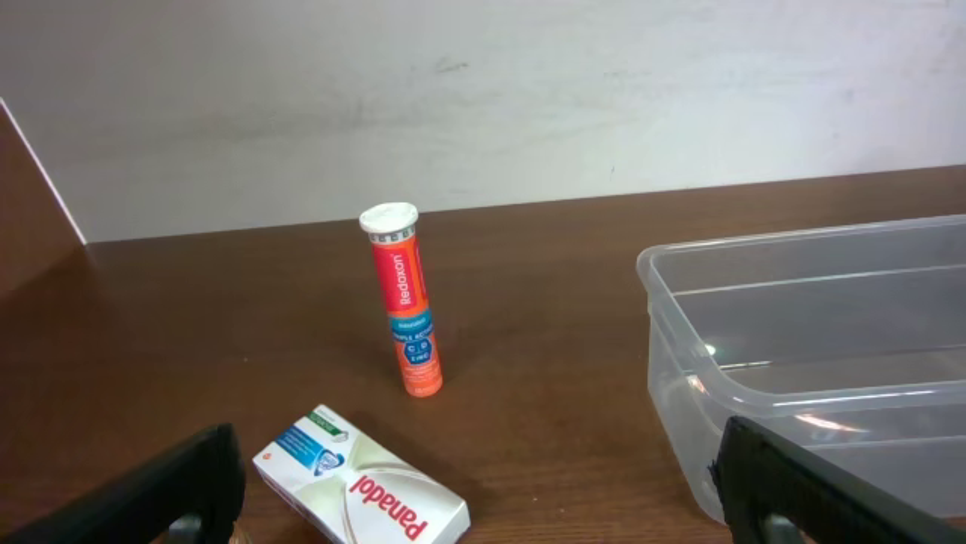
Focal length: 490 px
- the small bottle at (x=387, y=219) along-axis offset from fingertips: 19.3 centimeters
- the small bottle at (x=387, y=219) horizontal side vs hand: Left
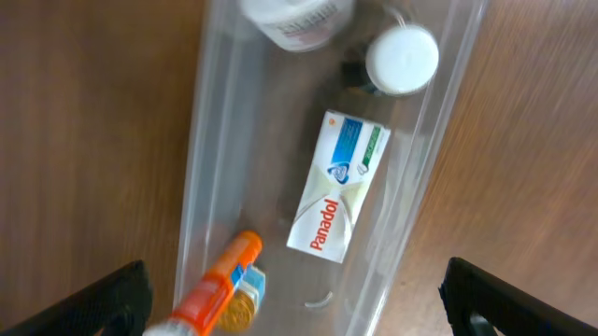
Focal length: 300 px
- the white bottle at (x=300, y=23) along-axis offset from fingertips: 12.6 centimeters
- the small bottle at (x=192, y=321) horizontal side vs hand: Left
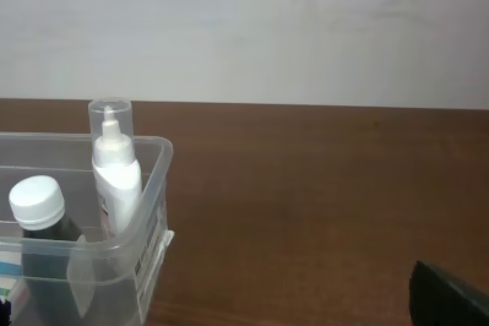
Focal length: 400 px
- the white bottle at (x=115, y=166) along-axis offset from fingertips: 17.4 centimeters
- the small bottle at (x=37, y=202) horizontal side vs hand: Left
